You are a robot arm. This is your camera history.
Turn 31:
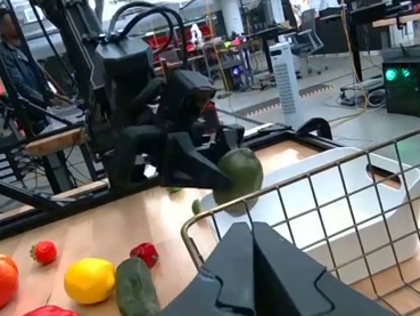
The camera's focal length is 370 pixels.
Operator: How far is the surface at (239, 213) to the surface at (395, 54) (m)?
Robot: 3.51 metres
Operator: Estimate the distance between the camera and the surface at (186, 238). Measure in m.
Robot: 0.24 metres
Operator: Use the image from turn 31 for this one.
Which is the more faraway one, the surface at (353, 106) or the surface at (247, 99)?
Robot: the surface at (247, 99)
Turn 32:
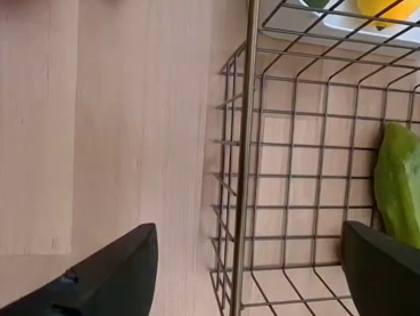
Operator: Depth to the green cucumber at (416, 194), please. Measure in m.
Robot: 0.28 metres
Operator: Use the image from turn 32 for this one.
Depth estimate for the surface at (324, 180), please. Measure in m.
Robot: 0.31 metres
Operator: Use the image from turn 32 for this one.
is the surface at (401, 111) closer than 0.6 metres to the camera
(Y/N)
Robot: Y
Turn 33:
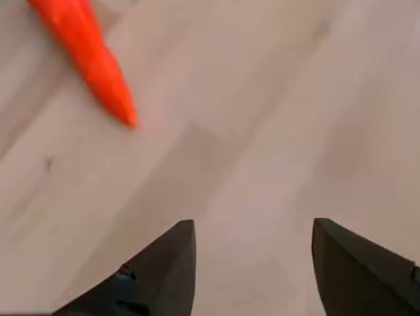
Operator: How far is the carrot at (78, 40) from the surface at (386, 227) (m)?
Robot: 0.26 metres
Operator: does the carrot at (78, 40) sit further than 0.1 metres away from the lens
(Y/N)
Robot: Y
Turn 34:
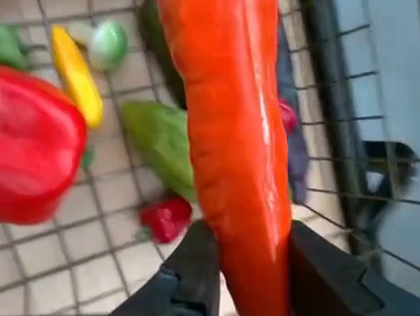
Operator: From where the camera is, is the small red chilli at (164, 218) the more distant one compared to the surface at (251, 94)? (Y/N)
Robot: Y
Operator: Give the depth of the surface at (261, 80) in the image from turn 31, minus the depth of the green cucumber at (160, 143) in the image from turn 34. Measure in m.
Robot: 4.67 metres
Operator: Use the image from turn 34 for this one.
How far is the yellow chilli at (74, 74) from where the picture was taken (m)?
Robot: 0.23 metres
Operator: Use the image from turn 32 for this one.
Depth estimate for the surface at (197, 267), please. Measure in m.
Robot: 0.29 metres
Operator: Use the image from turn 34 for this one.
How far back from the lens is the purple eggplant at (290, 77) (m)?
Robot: 0.25 metres
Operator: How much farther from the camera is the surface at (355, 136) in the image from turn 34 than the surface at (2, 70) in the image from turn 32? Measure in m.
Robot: 0.05 metres
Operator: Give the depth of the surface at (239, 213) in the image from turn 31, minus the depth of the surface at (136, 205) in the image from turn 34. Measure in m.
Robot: 0.15 metres
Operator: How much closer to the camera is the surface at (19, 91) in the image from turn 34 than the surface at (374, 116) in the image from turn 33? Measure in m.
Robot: 0.12 metres
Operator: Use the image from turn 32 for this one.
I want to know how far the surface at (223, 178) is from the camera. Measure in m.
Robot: 0.29 metres
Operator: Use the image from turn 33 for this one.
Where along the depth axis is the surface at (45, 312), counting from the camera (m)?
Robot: 0.24 metres
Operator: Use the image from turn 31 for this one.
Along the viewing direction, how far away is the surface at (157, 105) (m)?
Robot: 0.45 metres
